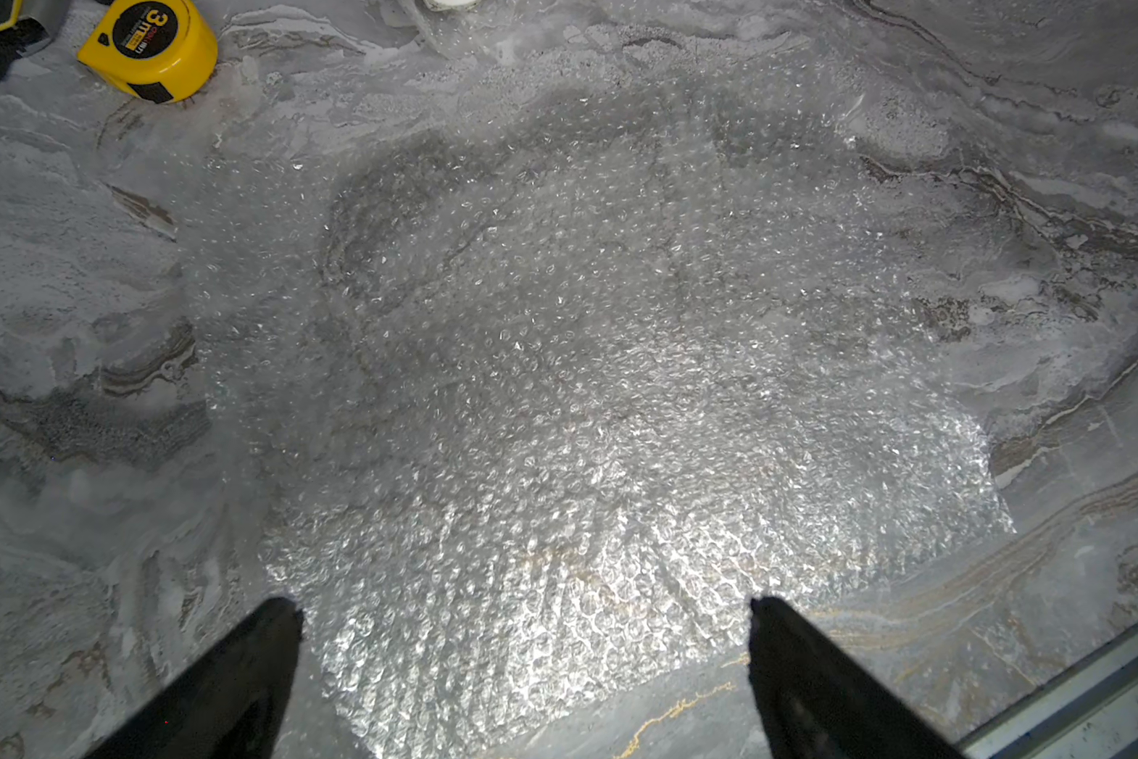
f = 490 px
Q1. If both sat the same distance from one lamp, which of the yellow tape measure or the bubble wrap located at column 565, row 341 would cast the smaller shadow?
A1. The yellow tape measure.

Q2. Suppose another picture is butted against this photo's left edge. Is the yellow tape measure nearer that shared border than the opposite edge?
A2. Yes.

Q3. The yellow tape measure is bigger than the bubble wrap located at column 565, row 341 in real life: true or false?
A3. False.

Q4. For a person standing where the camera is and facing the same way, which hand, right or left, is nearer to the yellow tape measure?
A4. Left.

